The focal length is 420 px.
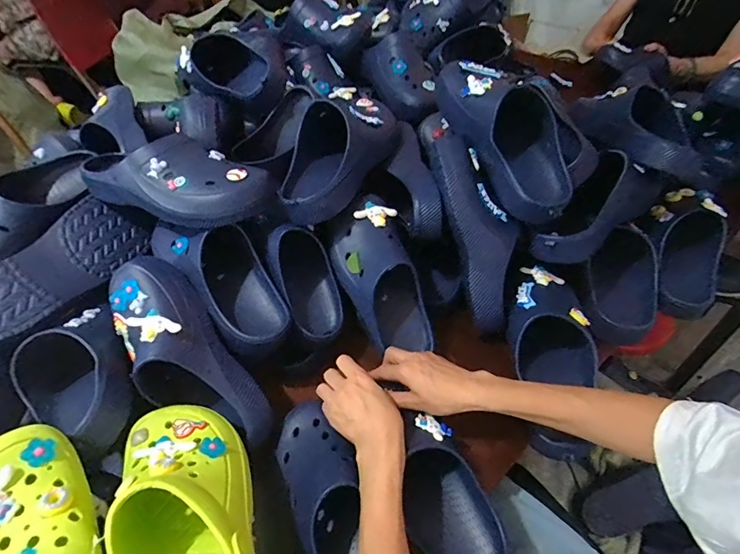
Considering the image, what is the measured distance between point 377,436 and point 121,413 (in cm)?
30.1

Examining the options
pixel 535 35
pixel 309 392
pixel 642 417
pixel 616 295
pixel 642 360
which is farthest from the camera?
pixel 535 35

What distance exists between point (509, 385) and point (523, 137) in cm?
33.1

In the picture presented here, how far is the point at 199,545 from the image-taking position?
383 millimetres

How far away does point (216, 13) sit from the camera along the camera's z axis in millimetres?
1686

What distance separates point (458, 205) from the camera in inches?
22.25

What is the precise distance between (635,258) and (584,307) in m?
0.156

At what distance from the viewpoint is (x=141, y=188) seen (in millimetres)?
547

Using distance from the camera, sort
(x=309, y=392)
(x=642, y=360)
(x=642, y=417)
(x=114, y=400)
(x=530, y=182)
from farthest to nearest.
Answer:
(x=642, y=360) → (x=309, y=392) → (x=530, y=182) → (x=114, y=400) → (x=642, y=417)

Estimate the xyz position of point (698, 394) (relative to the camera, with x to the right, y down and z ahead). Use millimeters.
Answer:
(871, 312, 1103)

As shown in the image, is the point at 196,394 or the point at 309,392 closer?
the point at 196,394

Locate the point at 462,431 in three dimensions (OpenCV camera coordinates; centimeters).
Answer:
(12.1, 20.2, 54.3)

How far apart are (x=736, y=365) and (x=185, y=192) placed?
5.227ft

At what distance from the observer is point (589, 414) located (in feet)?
1.423

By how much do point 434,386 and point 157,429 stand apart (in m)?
0.310

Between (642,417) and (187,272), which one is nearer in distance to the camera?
(642,417)

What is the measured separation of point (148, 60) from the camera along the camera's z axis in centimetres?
143.5

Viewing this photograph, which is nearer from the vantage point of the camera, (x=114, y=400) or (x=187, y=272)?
(x=114, y=400)

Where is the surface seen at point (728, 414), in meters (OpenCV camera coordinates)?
(0.321, 0.123, 0.372)

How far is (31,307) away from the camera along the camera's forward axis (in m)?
0.530

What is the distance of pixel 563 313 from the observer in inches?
21.88

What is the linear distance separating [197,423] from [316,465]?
0.142m

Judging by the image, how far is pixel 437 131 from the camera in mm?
712
